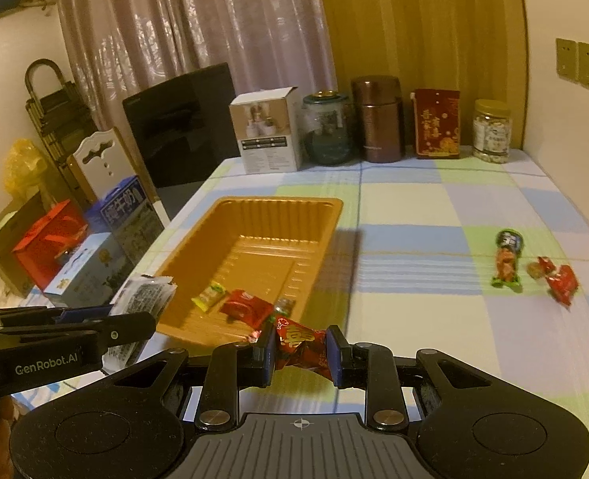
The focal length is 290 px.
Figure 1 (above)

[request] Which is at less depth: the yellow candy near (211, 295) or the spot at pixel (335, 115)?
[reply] yellow candy near (211, 295)
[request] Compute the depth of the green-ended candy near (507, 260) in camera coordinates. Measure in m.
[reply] 0.315
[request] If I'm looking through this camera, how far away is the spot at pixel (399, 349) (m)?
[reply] 0.284
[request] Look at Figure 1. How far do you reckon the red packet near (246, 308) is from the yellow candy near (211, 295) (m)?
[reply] 0.072
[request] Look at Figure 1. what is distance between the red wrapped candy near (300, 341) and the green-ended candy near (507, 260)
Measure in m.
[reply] 0.334
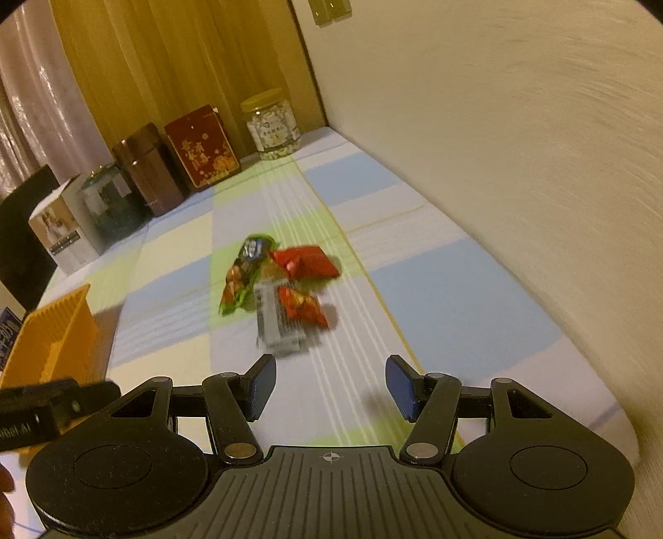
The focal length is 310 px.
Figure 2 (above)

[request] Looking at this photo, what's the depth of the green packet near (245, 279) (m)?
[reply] 0.330
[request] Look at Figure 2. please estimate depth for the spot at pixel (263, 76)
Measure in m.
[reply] 0.557
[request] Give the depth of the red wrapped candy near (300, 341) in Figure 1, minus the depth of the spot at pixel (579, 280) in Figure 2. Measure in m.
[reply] -0.044
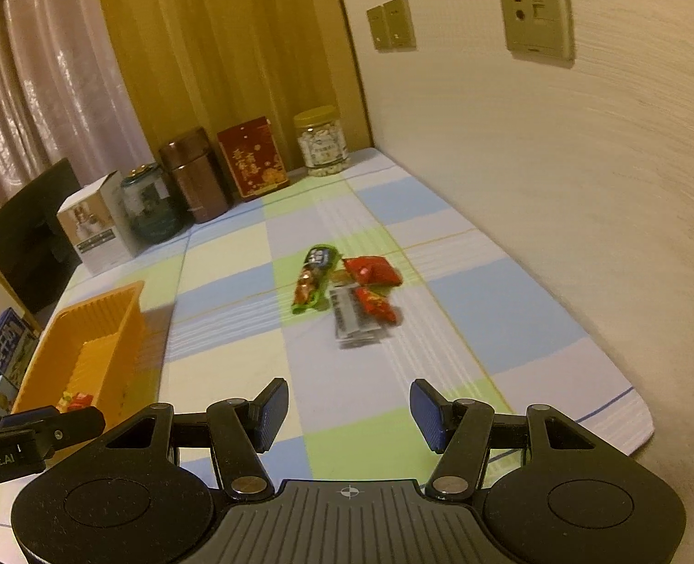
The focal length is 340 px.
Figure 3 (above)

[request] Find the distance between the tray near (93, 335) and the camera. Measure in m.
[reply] 0.456
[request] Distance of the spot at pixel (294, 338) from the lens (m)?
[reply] 0.375
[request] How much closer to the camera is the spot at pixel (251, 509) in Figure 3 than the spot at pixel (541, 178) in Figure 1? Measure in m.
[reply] 0.438
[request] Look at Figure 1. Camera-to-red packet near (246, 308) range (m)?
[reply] 0.340
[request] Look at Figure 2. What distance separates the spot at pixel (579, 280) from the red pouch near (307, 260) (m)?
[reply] 0.239
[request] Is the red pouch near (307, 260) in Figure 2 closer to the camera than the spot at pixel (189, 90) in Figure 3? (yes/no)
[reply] Yes.
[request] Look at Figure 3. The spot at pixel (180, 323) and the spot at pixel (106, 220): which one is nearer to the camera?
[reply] spot at pixel (180, 323)
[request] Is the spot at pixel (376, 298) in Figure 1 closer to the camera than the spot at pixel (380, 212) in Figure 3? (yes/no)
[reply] Yes.
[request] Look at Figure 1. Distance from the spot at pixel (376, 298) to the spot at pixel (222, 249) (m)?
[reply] 0.252
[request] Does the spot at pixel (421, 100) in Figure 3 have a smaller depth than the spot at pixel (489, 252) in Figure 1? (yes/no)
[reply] No.
